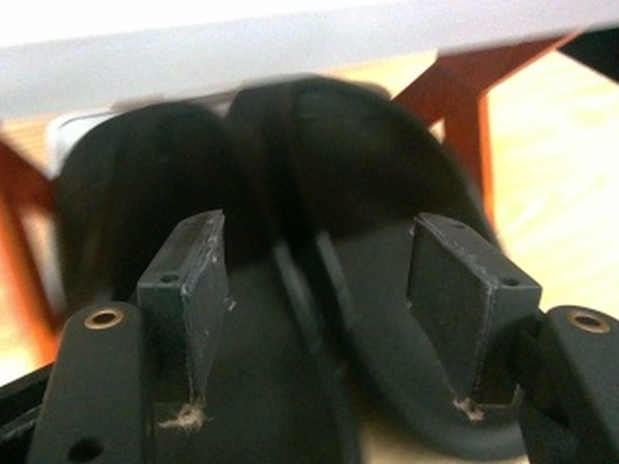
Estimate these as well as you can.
is pixel [550, 58] further away than 30in from cam
True or false? false
Estimate the real-world distance between pixel [2, 217] and pixel [550, 58]. No need to be exact. As the crow flies, pixel [2, 217] to pixel [550, 58] is 20in.
Tell me the distance from the viewpoint to pixel [484, 103]. No need to be exact. From where the picture was taken, pixel [484, 103] is about 9in away.
How far back from the lens is pixel [62, 370]? No need to be exact. The range from the camera to pixel [62, 370] is 2in.
